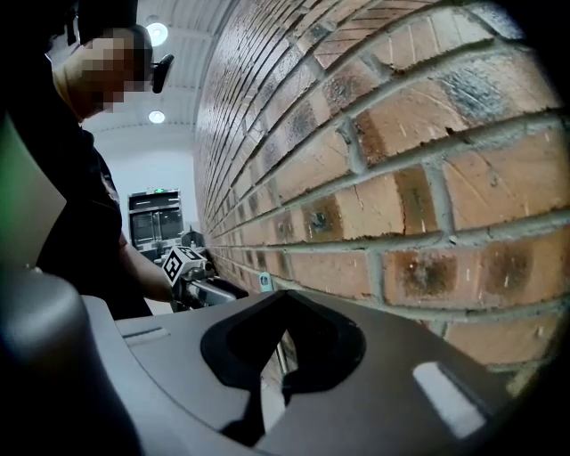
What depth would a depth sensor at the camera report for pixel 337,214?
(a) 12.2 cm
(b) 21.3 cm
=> (a)
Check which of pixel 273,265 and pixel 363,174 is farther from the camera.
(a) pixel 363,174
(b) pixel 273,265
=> (b)
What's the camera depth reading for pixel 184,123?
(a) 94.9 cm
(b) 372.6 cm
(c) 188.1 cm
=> (b)
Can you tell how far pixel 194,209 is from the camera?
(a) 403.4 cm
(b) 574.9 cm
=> (a)
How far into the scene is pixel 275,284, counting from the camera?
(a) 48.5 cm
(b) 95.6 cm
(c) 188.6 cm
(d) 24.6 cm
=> (d)
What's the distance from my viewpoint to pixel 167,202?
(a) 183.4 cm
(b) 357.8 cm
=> (b)
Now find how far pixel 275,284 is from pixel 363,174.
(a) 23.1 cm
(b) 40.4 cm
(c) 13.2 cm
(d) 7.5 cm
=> (a)
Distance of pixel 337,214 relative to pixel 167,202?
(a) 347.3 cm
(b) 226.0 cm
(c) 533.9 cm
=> (c)
